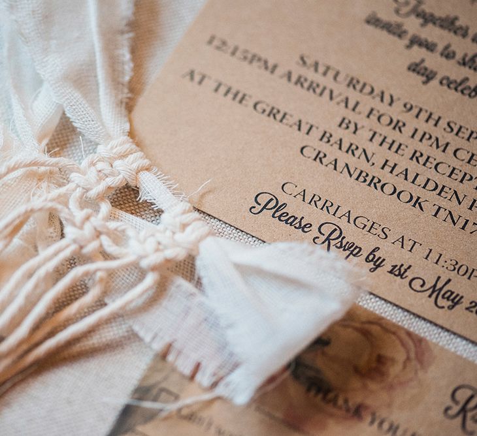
the macrame knot at pixel <110, 168> physical width: 0.009 m
the macrame knot at pixel <110, 168> length estimate: 0.015 m
distance camera to the macrame knot at pixel <110, 168>: 0.152 m
